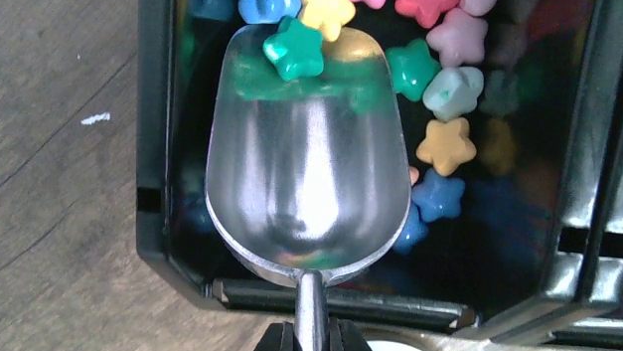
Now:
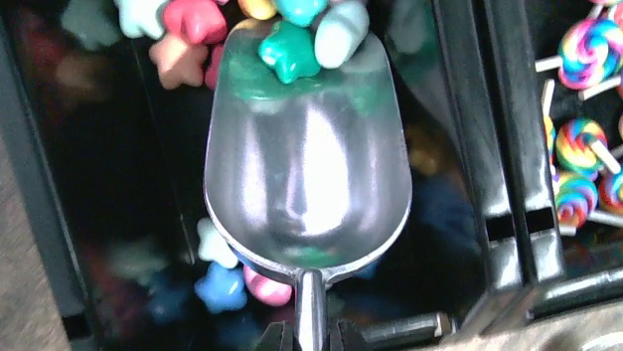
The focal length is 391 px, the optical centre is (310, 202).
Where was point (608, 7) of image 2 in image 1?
out of view
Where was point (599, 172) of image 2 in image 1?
out of view
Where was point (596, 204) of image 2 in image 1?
out of view
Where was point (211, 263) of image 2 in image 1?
hidden
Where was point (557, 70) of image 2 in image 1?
out of view
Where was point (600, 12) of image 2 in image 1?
out of view
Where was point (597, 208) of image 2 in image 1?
out of view
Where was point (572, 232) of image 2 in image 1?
out of view
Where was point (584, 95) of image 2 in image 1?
out of view
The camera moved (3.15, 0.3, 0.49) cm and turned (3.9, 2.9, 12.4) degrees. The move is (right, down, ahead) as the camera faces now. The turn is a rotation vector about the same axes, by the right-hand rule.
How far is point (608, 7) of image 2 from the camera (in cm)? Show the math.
In image 1: out of view, so can't triangulate
Depth ≈ 15.6 cm
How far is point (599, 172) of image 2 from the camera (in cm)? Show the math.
In image 1: out of view, so can't triangulate
Depth ≈ 16.5 cm
